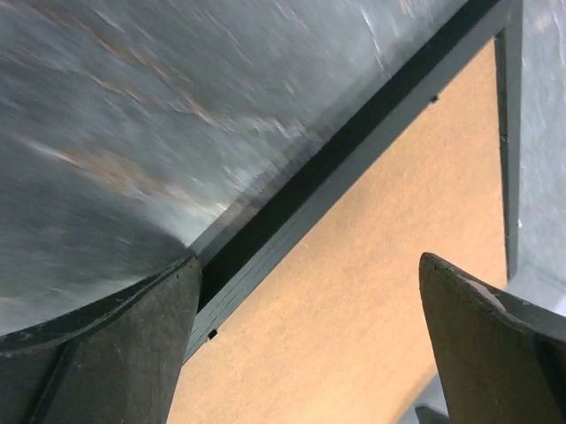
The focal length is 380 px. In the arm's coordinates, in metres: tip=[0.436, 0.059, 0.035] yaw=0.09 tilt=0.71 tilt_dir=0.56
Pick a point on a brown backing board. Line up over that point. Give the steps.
Brown backing board: at (317, 357)
Where the gripper would land: (275, 234)
Error right in the picture ≈ 0.033 m
Error up in the picture ≈ -0.125 m
Picture right, in the arm's axes = (cos(yaw), sin(yaw)) = (cos(0.09), sin(0.09)) = (0.996, 0.090)
Picture up, in the arm's axes = (-sin(yaw), cos(yaw)) = (-0.090, 0.996)
Move = error right × picture right + error up × picture up = 0.033 × (0.996, 0.090) + (-0.125) × (-0.090, 0.996) = (0.044, -0.122) m
Target = tip + move = (0.436, 0.059) + (0.044, -0.122) = (0.480, -0.063) m
Distance to move = √(0.044² + (-0.122)²) = 0.130 m
Lined up before moving (within 0.02 m)? 0.130 ≥ 0.02, so no
